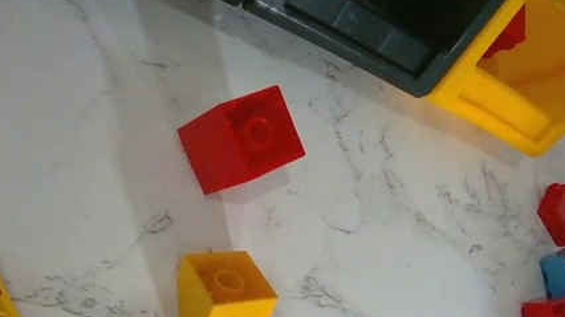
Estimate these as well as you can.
To get the yellow square brick at (227,300) onto the red square brick at (242,139), is the required image direction down or up?
Options: up | down
Answer: up
Is the 0.05 m finger gap wide enough to fit the red square brick at (242,139)?
Options: No | Yes
Answer: Yes
